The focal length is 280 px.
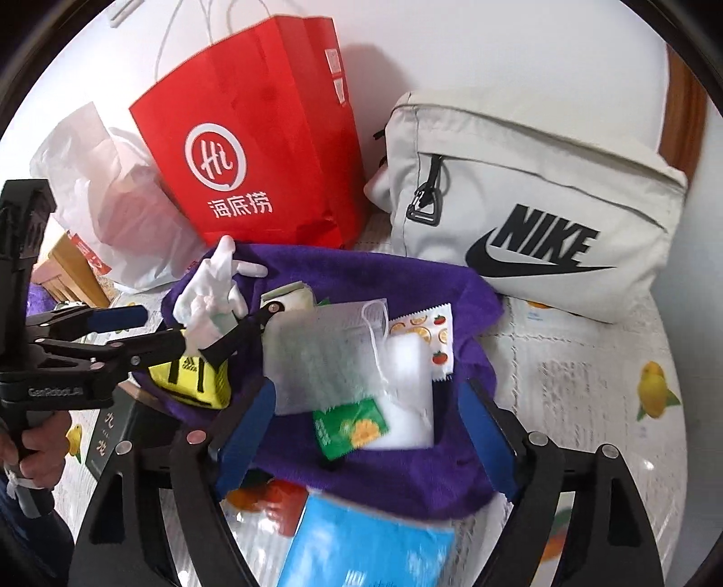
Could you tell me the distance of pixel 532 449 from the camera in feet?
0.211

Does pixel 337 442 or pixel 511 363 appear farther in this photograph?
pixel 511 363

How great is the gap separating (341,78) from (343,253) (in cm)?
19.9

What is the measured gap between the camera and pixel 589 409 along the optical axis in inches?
6.78

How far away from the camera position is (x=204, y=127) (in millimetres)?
196

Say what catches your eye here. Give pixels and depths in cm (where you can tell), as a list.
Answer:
- blue pack [371,547]
- green sachet [350,426]: 17.7 cm
- white Nike bag [533,203]: 18.4 cm
- small wrapper [429,334]
- blurred clear packet [325,361]

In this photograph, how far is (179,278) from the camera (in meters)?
0.352

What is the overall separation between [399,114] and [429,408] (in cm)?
25.3

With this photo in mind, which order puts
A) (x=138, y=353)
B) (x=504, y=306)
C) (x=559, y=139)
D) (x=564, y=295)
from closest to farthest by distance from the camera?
1. (x=138, y=353)
2. (x=559, y=139)
3. (x=564, y=295)
4. (x=504, y=306)

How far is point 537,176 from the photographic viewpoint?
0.175m

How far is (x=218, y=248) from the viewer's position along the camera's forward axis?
0.287 m

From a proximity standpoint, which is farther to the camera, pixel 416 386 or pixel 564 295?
pixel 564 295

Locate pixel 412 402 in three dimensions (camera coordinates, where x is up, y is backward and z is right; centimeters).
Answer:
(-6.1, -16.8, 2.9)

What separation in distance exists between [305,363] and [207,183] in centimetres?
23.2

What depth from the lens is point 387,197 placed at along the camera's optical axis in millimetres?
274

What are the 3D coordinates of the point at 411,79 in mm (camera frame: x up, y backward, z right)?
(270, -245, 53)

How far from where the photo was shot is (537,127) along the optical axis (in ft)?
0.514

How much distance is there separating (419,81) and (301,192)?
0.201m
